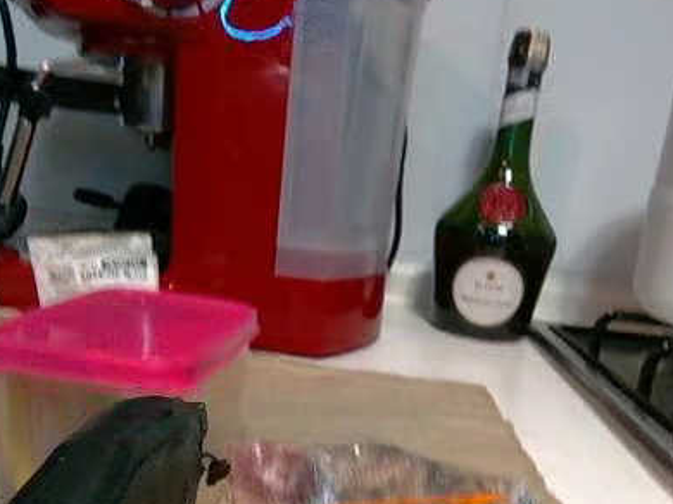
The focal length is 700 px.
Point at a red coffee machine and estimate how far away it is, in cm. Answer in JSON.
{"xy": [261, 57], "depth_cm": 39.4}
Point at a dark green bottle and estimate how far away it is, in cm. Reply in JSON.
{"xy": [496, 239], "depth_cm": 53.5}
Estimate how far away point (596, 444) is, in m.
0.37
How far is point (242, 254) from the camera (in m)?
0.42
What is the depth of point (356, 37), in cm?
40.5
